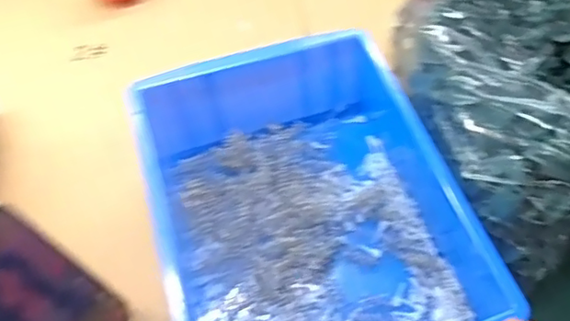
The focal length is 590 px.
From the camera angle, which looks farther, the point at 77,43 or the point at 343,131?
the point at 77,43

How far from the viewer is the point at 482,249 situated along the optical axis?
1.223 ft

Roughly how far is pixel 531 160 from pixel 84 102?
449 millimetres

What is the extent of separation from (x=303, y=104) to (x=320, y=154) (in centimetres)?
5.3

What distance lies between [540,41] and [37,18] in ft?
1.847

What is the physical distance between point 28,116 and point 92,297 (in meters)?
0.269

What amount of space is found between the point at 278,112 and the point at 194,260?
0.509ft

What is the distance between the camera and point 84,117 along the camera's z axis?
62.8 cm

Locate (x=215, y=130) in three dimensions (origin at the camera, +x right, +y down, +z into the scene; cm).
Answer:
(-5.8, -2.7, 53.6)

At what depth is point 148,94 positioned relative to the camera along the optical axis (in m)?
0.497

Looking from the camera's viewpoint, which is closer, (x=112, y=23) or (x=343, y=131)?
(x=343, y=131)

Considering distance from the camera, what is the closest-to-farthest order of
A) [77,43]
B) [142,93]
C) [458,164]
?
[458,164] → [142,93] → [77,43]

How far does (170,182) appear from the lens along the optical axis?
0.516 meters

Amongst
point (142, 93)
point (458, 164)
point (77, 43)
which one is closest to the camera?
point (458, 164)

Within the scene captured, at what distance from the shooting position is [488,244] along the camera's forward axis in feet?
1.211

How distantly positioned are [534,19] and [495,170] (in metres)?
0.171

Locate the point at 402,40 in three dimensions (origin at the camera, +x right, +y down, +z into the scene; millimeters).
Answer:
(116, -116, 557)

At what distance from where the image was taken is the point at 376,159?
0.517 metres

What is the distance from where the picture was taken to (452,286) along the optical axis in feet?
1.395

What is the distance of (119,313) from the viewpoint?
1.482 ft

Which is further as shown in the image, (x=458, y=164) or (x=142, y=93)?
(x=142, y=93)

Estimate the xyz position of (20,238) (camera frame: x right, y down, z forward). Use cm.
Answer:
(-15.2, 4.6, 37.6)

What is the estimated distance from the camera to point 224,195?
1.627 ft
